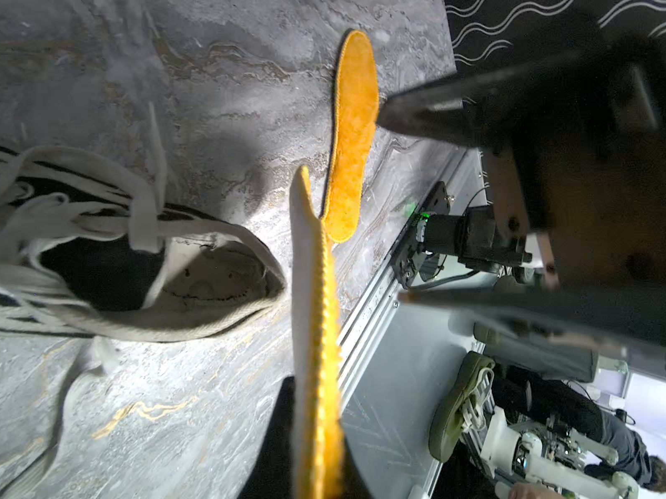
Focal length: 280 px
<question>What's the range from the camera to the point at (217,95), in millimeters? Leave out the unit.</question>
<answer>217</answer>
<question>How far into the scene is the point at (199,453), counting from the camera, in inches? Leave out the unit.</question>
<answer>9.9</answer>
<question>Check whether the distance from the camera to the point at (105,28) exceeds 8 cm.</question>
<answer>yes</answer>
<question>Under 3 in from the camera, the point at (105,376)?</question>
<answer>no</answer>
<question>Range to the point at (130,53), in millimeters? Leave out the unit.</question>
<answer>171</answer>
